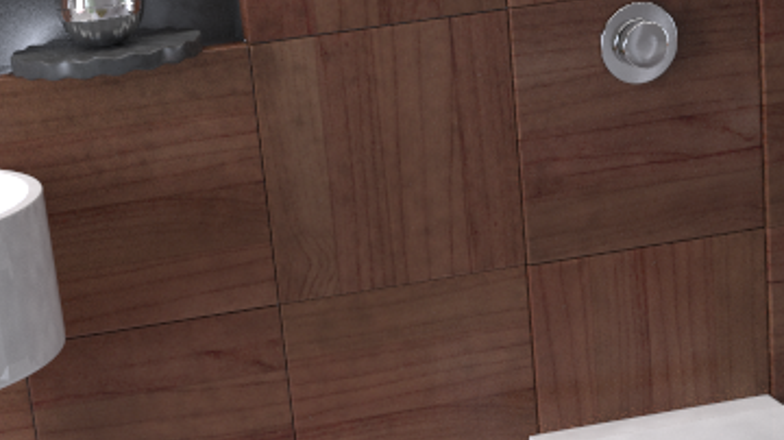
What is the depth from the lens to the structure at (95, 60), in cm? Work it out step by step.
Opposite edges: (11, 62), (199, 49)
Real size across the line of sight ≈ 21.8 cm
Size in the image = √((199 − 11)² + (62 − 49)²) = 188 px
Focal length ≈ 1930 px
Distance from the camera = focal length × real size / size in the image = 1930 × 21.8 / 188 = 223.8 cm
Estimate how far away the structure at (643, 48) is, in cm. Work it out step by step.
Opposite edges: (638, 2), (638, 84)
Real size across the line of sight ≈ 10.0 cm
Size in the image = 84 − 2 = 82 px
Distance from the camera = focal length × real size / size in the image = 1930 × 10.0 / 82 = 235.4 cm
